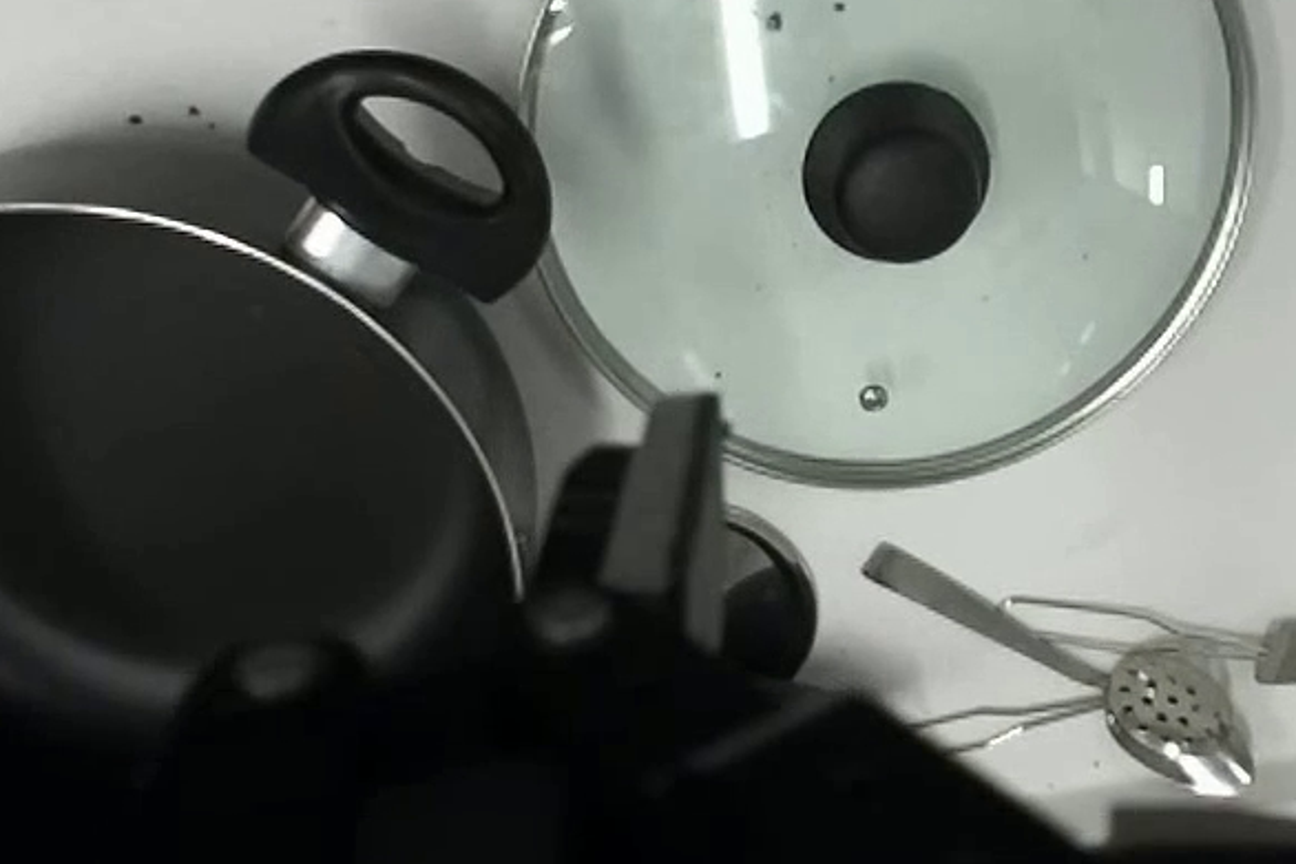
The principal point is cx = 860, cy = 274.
(1) What translation vector, in meters, points from the camera to the lid? Axes: x right, y down, z forward.
Solution: (0.011, -0.071, 0.539)
(2) Give the position of the black knob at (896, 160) in the camera frame (x right, y down, z forward), in meters.
Solution: (0.015, -0.037, 0.524)
